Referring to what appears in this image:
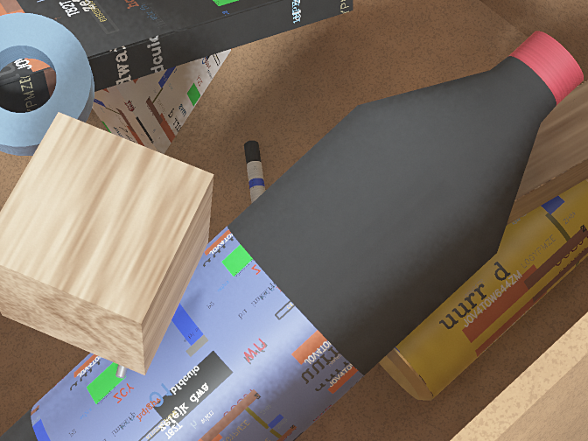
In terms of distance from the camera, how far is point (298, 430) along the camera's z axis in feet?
1.425

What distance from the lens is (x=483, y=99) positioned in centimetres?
43.2

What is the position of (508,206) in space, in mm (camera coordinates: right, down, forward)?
(90, -6, 436)

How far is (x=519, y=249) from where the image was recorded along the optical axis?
0.498 m

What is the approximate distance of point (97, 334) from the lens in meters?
0.372

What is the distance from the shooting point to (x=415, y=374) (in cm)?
48.8

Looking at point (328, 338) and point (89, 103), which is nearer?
point (328, 338)

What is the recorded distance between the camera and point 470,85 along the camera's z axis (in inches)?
17.25

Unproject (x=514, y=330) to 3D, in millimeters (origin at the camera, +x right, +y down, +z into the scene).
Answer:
(113, 56, 535)

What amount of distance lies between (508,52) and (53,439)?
1.124 ft

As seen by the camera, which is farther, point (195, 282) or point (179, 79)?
point (179, 79)

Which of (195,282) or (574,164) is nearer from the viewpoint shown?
(195,282)

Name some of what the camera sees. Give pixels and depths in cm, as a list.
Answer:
- block (98, 241): 35.1 cm
- bottle (327, 265): 40.9 cm

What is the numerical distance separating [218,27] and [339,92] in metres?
0.108

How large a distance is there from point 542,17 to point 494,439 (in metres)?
0.331

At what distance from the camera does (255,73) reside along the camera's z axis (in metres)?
0.627

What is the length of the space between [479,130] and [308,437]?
0.195 m

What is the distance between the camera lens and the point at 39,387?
0.570 m
